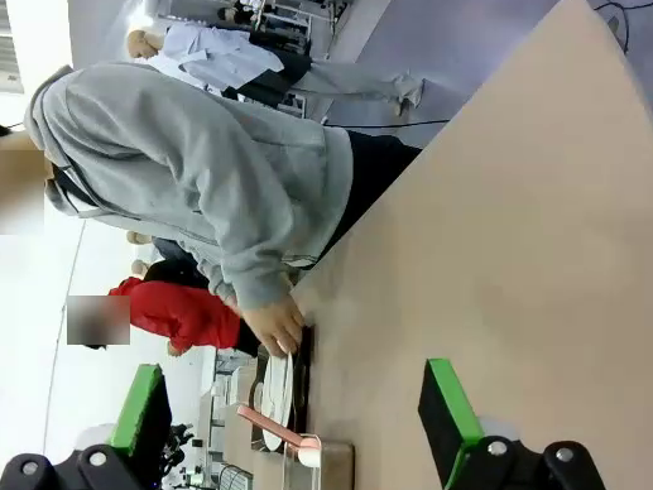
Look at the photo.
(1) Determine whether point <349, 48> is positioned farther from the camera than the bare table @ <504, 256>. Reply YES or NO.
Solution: YES
